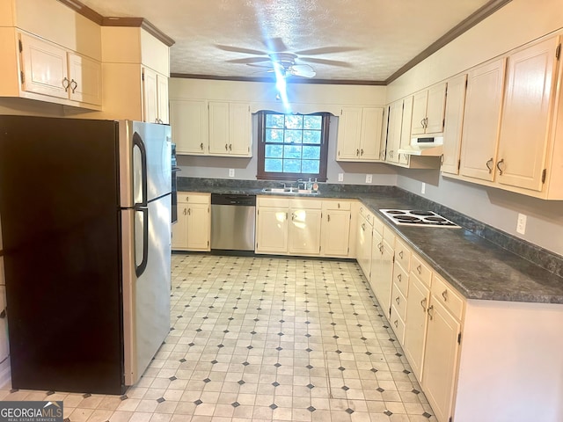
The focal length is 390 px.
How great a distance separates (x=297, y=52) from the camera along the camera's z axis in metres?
3.76

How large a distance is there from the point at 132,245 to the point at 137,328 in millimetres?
539

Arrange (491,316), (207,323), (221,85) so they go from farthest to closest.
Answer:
(221,85)
(207,323)
(491,316)

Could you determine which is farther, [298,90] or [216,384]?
[298,90]

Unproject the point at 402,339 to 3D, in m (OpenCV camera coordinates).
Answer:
(0.90, 0.96, 2.89)

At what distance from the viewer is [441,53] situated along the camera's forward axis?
10.5ft

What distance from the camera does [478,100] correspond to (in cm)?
253

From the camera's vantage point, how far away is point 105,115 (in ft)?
10.3

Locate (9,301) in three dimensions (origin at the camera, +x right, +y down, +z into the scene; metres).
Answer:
(-1.63, 0.54, 2.32)

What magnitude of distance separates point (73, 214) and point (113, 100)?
4.21 feet

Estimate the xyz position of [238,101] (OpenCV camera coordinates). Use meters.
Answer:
(-0.57, -1.47, 5.21)

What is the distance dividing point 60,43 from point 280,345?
104 inches

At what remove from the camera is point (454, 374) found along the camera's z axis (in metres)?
1.94

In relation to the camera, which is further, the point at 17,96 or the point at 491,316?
the point at 17,96

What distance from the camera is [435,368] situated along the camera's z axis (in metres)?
2.19

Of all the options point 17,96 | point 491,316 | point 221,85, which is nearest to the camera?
point 491,316

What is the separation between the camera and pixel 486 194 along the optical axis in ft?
9.59

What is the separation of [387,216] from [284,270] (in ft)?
5.63

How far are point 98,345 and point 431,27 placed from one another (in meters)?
3.18

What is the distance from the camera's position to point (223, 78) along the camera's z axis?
5.16m

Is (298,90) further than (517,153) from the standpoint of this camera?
Yes

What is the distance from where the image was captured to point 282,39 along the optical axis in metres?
3.31

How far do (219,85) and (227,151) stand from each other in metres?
0.87
